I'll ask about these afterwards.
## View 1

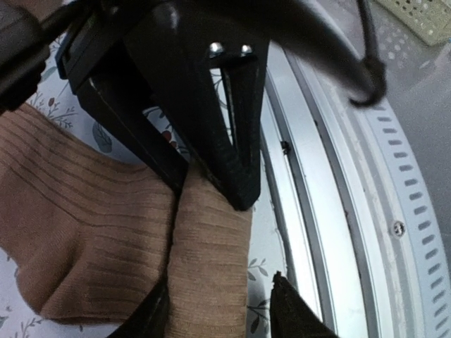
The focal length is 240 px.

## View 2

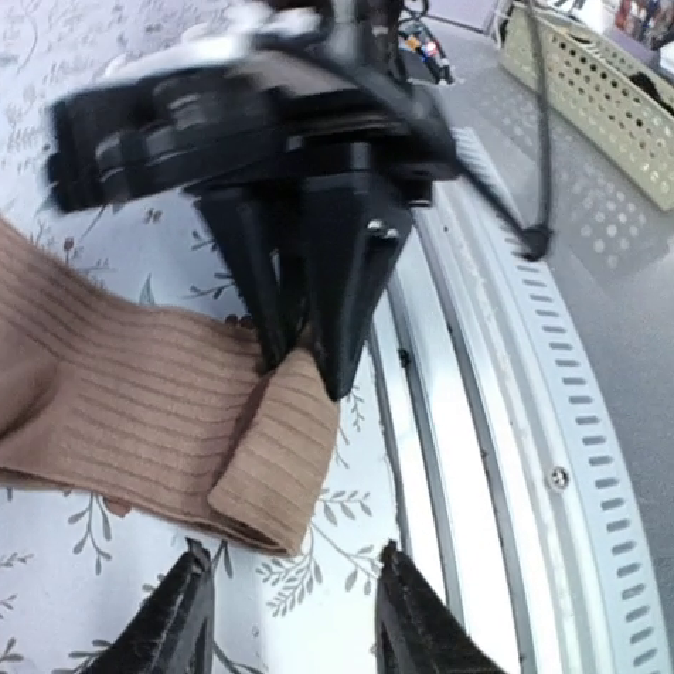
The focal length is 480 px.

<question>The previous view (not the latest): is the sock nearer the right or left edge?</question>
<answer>left</answer>
